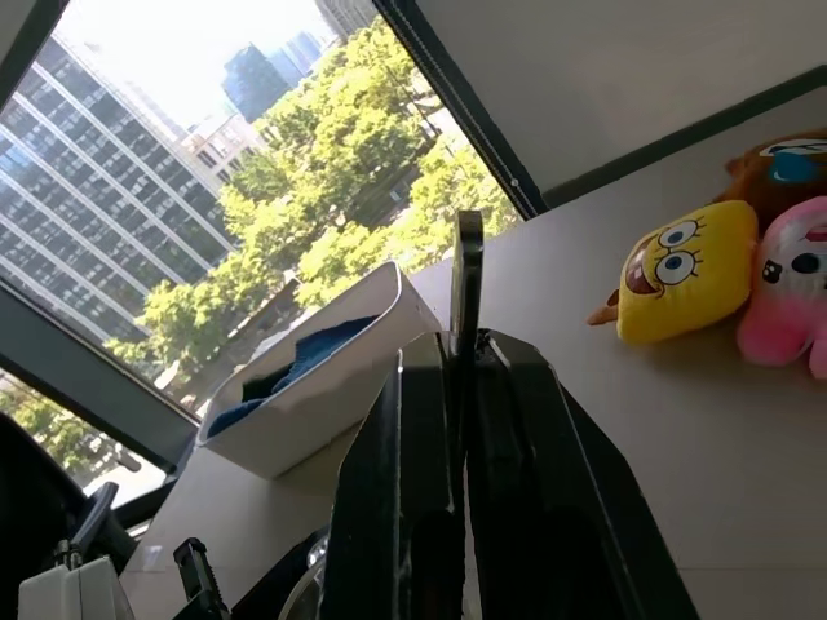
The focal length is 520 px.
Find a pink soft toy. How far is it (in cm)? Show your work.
Position in the image: (785, 322)
Edges: (782, 215), (782, 364)
Apparent size = 364 - 215 = 149 px
Actual size ≈ 8.4 cm
Depth = focal length · actual size / apparent size = 520 · 8.4 / 149 = 29.3 cm
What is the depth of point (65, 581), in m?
0.176
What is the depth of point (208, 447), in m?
0.508
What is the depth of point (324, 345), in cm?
52.6
